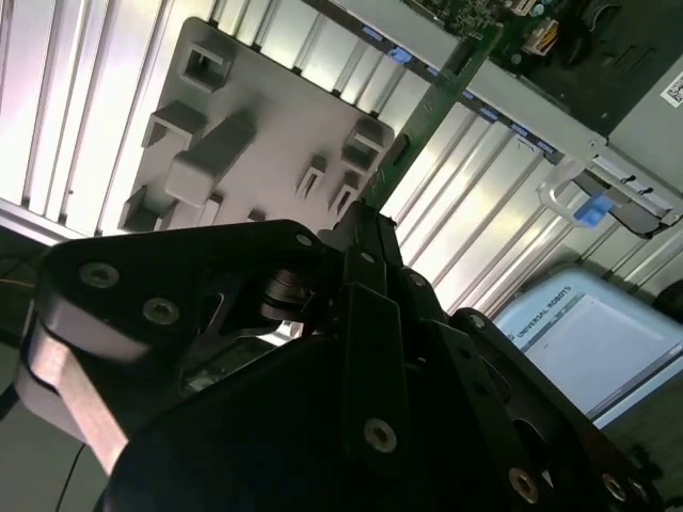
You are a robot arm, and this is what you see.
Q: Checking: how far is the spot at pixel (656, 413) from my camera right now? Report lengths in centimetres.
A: Maybe 182.1 centimetres.
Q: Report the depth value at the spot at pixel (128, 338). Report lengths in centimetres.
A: About 6.6 centimetres from the camera.
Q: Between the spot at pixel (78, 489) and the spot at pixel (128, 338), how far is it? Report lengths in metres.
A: My estimate is 1.950 metres.
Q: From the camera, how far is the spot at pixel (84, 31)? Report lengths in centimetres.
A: It's about 36.3 centimetres away.
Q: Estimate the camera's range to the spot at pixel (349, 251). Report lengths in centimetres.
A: It's 12.2 centimetres away.
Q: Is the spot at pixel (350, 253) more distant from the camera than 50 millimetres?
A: yes
